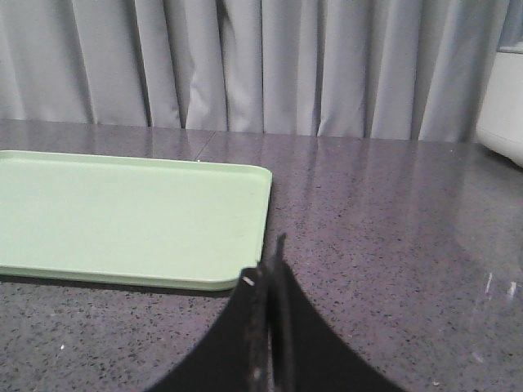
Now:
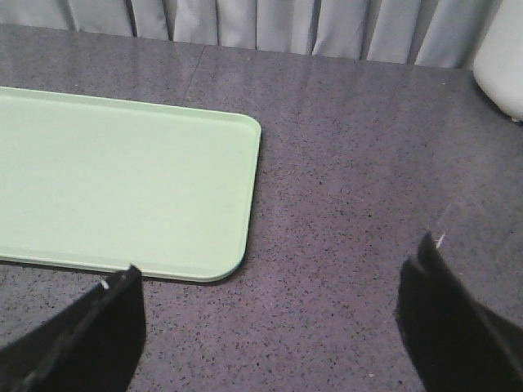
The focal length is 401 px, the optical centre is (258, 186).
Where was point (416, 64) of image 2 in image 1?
[420, 139]
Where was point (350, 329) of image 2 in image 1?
[398, 337]
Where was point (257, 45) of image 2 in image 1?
[264, 129]
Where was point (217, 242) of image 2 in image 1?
[228, 259]
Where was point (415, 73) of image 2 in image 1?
[421, 145]
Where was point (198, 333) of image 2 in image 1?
hidden
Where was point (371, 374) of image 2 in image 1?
[435, 382]
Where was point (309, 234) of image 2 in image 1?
[333, 254]
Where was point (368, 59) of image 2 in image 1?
[372, 137]
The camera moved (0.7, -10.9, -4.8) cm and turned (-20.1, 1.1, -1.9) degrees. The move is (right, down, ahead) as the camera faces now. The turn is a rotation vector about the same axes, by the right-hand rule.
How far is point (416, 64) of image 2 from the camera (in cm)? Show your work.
In image 1: (420, 139)
Lens distortion: small
Without the rotation = (420, 139) rotated by (20.1, -1.1, 1.9) degrees = (432, -9)
Shift in y = -9 - 64 = -73 px
Pixels from centre = -9 - 186 = -195 px
Depth = (focal length * move down - pixels from centre * move ahead) / shift = (401 * (-10.9) - (-195) * (-4.8)) / (-73) = (-4370.9 - 936) / (-73) = -5306.9 / (-73) = 72.7 cm
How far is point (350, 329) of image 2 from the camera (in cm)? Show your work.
In image 1: (398, 337)
Lens distortion: small
Without the rotation = (398, 337) rotated by (20.1, -1.1, 1.9) degrees = (378, 193)
Shift in y = 193 - 329 = -136 px
Pixels from centre = 193 - 186 = 7 px
Depth = (focal length * move down - pixels from centre * move ahead) / shift = (401 * (-10.9) - 7 * (-4.8)) / (-136) = (-4370.9 - (-33.6)) / (-136) = -4337.3 / (-136) = 31.9 cm
